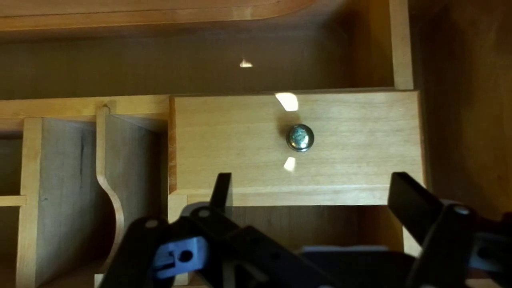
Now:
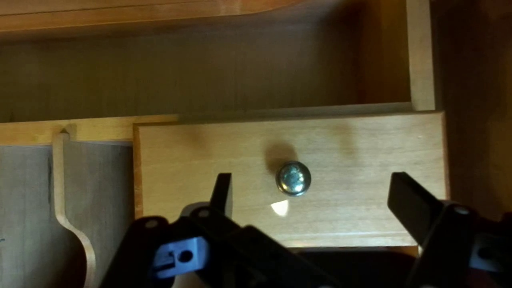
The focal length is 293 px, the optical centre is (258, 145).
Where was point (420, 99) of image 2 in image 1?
[401, 83]
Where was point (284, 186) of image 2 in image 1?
[292, 143]
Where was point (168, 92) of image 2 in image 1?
[183, 86]
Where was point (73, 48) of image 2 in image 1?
[100, 47]
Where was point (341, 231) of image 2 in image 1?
[338, 185]
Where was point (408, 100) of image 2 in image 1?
[391, 85]
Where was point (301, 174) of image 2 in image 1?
[306, 133]
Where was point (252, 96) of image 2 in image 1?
[258, 90]
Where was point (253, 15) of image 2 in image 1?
[260, 21]
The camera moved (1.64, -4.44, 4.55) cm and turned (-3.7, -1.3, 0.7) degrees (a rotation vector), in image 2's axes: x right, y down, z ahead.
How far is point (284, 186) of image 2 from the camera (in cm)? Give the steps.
Same point in image 1: (292, 143)
Lens distortion: small
Corrected for the turn = (292, 143) rotated by (3.7, 1.3, -0.7) degrees = (299, 124)
Disparity in y = 124 - 186 = -62 px
Pixels from centre = 124 - 145 = -21 px
Depth = (focal length × move down - pixels from centre × move ahead) / disparity = (293 × (-4.44) - (-21) × 4.55) / (-62) = (-1300.92 - (-95.55)) / (-62) = -1205.37 / (-62) = 19.4 cm
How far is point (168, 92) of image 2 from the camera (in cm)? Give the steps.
Same point in image 1: (183, 86)
Lens distortion: small
Corrected for the turn = (183, 86) rotated by (3.7, 1.3, -0.7) degrees = (188, 67)
Disparity in y = 67 - 92 = -25 px
Pixels from centre = 67 - 145 = -78 px
Depth = (focal length × move down - pixels from centre × move ahead) / disparity = (293 × (-4.44) - (-78) × 4.55) / (-25) = (-1300.92 - (-354.9)) / (-25) = -946.02 / (-25) = 37.8 cm
